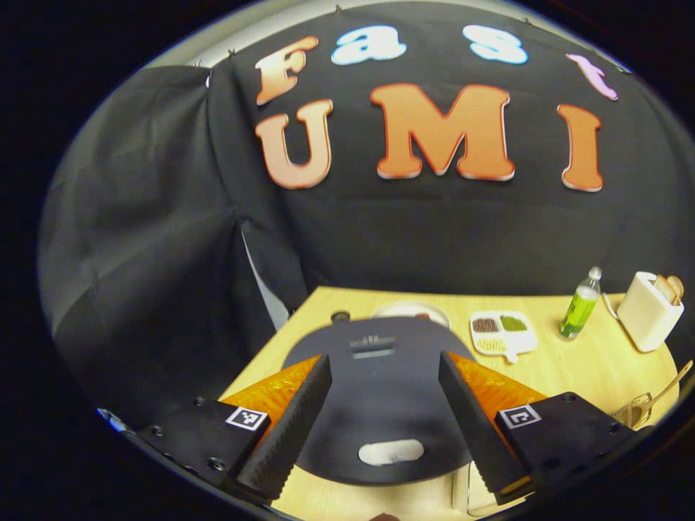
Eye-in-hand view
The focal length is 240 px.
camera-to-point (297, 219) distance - 0.78 m
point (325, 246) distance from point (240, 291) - 0.48 m
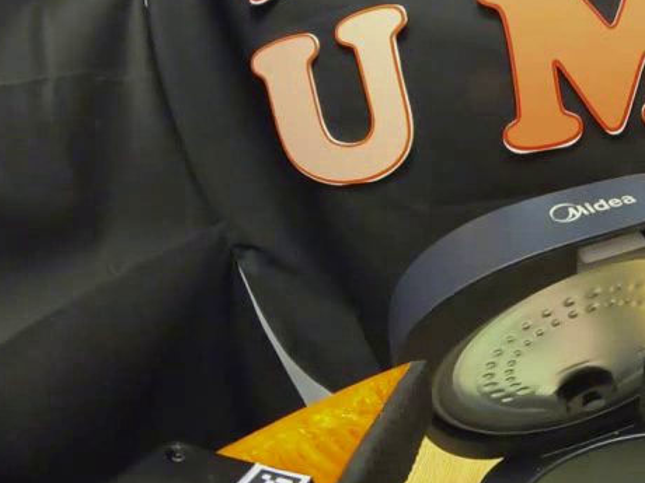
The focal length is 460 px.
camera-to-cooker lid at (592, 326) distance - 0.21 m
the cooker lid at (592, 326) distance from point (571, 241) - 0.10 m
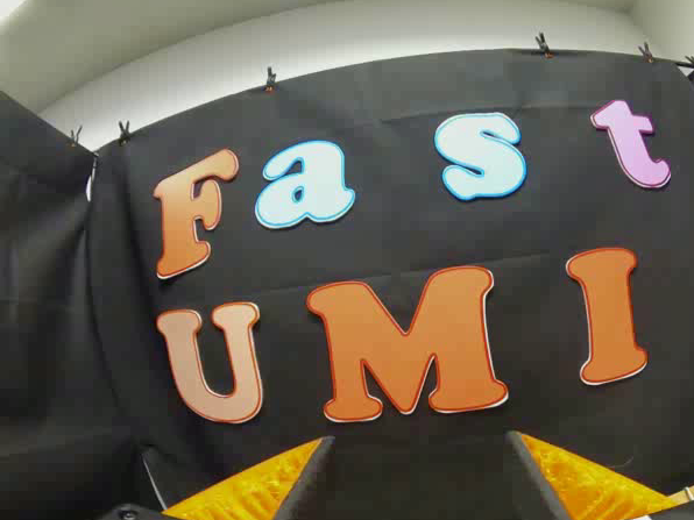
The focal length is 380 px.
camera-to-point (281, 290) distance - 0.75 m
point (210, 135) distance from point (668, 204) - 1.16 m
